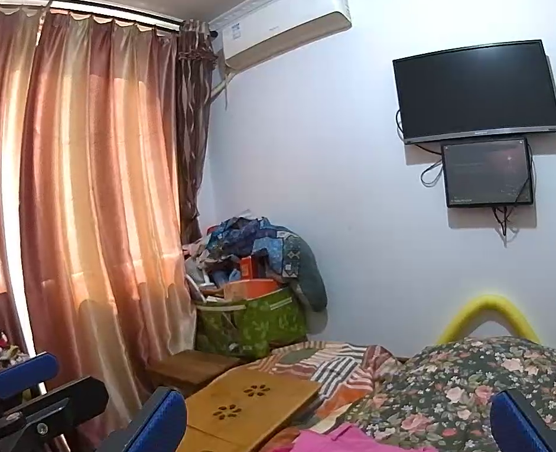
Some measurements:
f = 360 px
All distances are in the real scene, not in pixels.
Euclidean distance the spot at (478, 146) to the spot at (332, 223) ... 0.85m
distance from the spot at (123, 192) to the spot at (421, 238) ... 1.55m
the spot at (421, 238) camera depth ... 1.64m
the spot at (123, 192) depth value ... 1.86m
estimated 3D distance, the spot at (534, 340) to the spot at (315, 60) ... 1.85m
